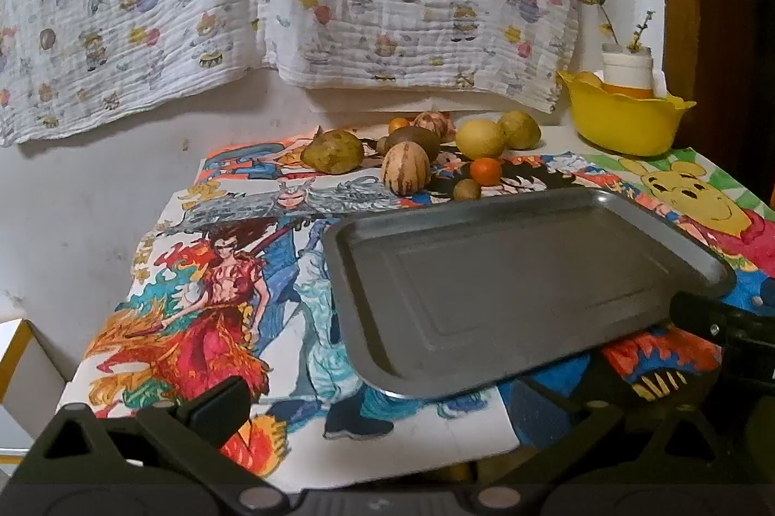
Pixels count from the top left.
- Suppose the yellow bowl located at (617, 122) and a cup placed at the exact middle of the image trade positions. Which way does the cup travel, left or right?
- Right
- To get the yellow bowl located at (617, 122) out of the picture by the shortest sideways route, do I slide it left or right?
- Right
